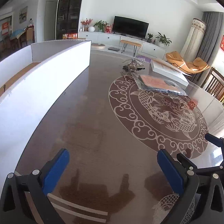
depth from camera for the surface at [31, 63]
Tell me briefly. 14.3 inches from the camera.
What is the distance between the surface at [53, 174] and the long white open box located at [34, 82], measured point to point? Tell me briefly. About 5.8 inches apart.
Find the distance between the white flat box located at [168, 72] and the camera. Tell me briefly. Somewhere near 17.2 inches.
Give me the direct distance from the orange lounge chair located at [187, 63] to the crumpled silvery wrapper located at [134, 63]. Tell me briefly. About 91.0 inches, straight-line.
distance from the TV cabinet located at [124, 38] to the white flat box located at [168, 72]? Answer in a sentence. I'd say 99.1 inches.
At what distance from the camera does the orange lounge chair located at [187, 63] appear? Answer in a sentence. The depth is 69.1 inches.
How far is the long white open box located at [34, 82] from where the picture was taken? Tell me briefly. Maybe 5.5 inches.
Which of these is closer to the viewer: the surface at [53, 174] or the crumpled silvery wrapper located at [134, 63]? Answer in a sentence. Pretty sure it's the surface at [53, 174].
